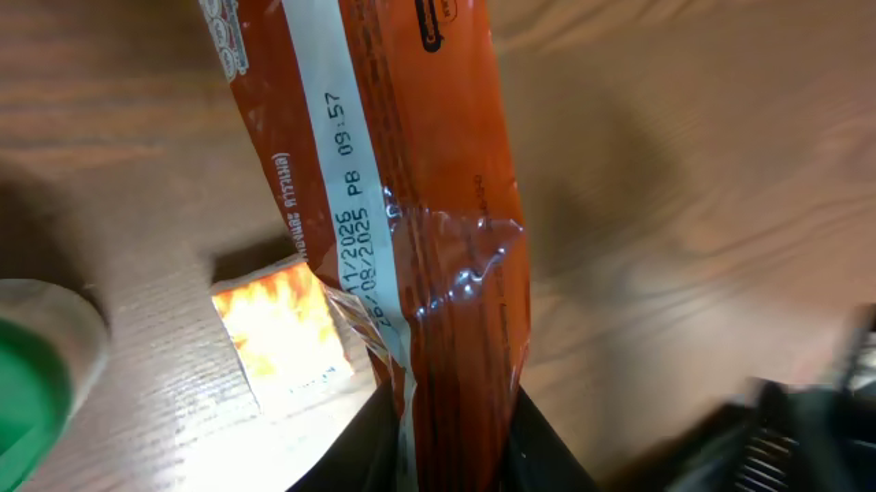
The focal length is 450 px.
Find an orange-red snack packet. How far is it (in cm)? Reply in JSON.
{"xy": [363, 75], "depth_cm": 6.9}
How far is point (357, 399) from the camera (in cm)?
28.4
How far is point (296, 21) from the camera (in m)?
0.069
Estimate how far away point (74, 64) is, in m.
0.202
